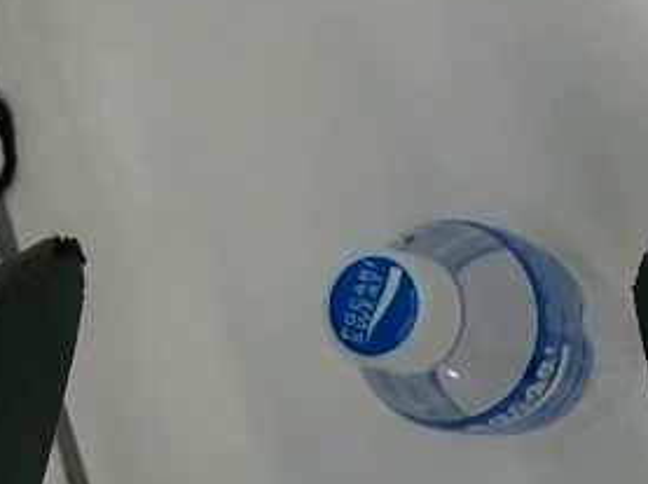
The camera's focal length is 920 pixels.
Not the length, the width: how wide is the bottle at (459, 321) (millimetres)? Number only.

58

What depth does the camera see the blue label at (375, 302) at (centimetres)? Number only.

22.7

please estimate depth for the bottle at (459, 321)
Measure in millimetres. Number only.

237

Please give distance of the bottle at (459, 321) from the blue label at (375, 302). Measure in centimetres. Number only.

2.5

